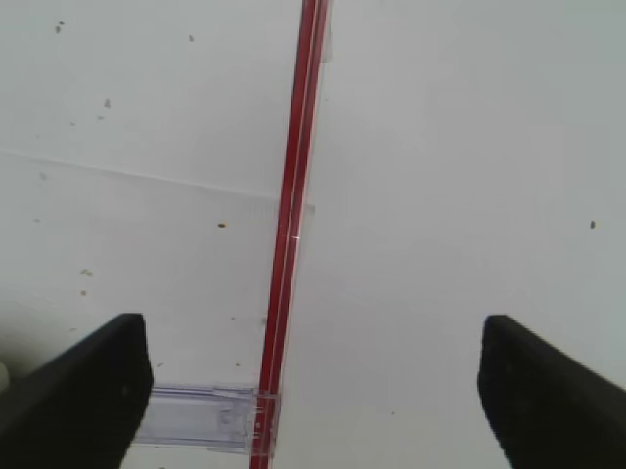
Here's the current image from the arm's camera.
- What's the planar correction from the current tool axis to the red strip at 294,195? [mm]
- 9 mm to the left and 2 mm up
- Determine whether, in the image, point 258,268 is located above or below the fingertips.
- above
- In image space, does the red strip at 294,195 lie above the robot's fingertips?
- yes
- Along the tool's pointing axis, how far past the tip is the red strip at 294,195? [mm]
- 116 mm
